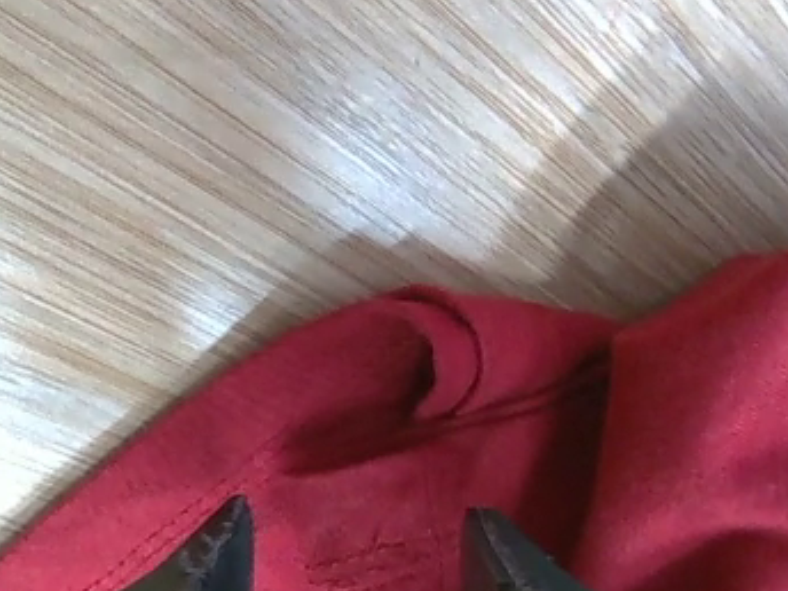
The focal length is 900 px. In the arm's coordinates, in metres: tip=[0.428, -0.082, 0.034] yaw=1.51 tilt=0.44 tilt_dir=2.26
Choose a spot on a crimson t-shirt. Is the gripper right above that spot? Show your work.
Crimson t-shirt: at (741, 456)
Where the gripper would land: (341, 474)
Offset right in the picture ~ 0.053 m
Offset up in the picture ~ 0.015 m
Picture right, in the arm's axes = (cos(yaw), sin(yaw)) = (cos(1.51), sin(1.51)) = (0.061, 0.998)
Picture up, in the arm's axes = (-sin(yaw), cos(yaw)) = (-0.998, 0.061)
Move = offset right * picture right + offset up * picture up = 0.053 * (0.061, 0.998) + 0.015 * (-0.998, 0.061) = (-0.012, 0.054) m
Goal = tip + move = (0.428, -0.082) + (-0.012, 0.054) = (0.416, -0.028) m
Length of the move = sqrt((-0.012)**2 + 0.054**2) = 0.055 m
Lined up (within 0.02 m)? 0.055 >= 0.02, so no
